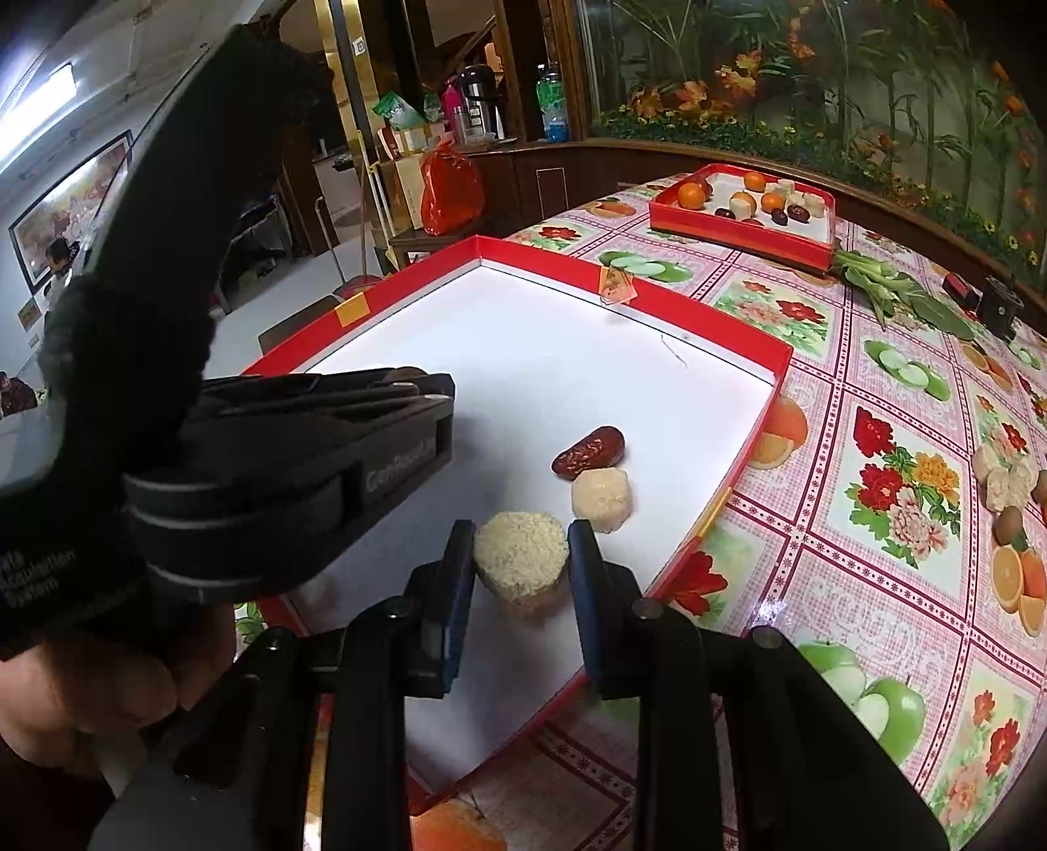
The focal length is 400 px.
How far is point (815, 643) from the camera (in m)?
0.107
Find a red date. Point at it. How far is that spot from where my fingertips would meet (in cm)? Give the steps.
Where the fingertips would meet: at (522, 542), depth: about 12.9 cm
Red date: at (597, 450), depth: about 16.3 cm
Ahead = object depth - fingertip depth = 16.3 - 12.9 = 3.4 cm
Right of the fingertips: about 3.1 cm
Down from the fingertips: about -2.9 cm
Total distance = sqrt(ahead^2 + right^2 + down^2) = sqrt(3.4^2 + 3.1^2 + (-2.9)^2) = 5.4 cm
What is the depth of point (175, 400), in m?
0.042
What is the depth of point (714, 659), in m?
0.063
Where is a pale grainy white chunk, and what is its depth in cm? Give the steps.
Location: (601, 497)
Opposite edges: (598, 469), (604, 532)
Size in pixels = sqrt((604 - 598)^2 + (532 - 469)^2) = 63 px
Real size: about 2.4 cm
Distance = focal length * real size / size in pixels = 400 * 2.4 / 63 = 15.2 cm
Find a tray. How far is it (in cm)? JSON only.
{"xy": [809, 243], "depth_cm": 27.0}
